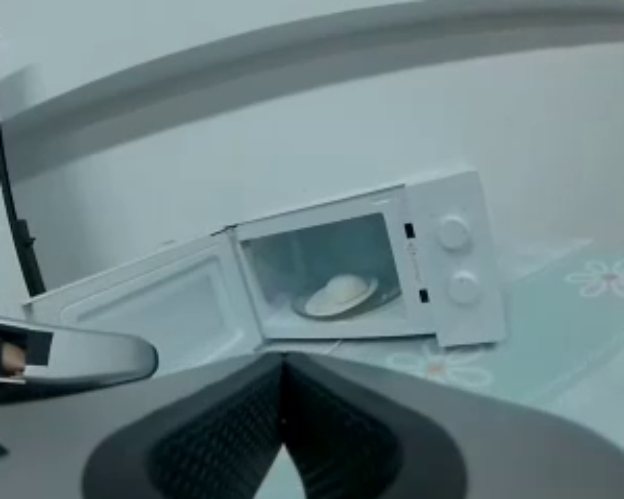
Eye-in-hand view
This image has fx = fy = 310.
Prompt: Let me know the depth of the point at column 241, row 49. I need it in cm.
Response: I'd say 78.4 cm.

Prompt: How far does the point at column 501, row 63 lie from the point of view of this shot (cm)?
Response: Depth: 99.1 cm.

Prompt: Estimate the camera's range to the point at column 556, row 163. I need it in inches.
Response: Around 43.0 in.

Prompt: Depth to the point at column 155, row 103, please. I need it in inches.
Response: Around 32.7 in.

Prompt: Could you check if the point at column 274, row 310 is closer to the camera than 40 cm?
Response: no

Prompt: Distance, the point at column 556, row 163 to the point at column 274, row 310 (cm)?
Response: They're about 123.5 cm apart.

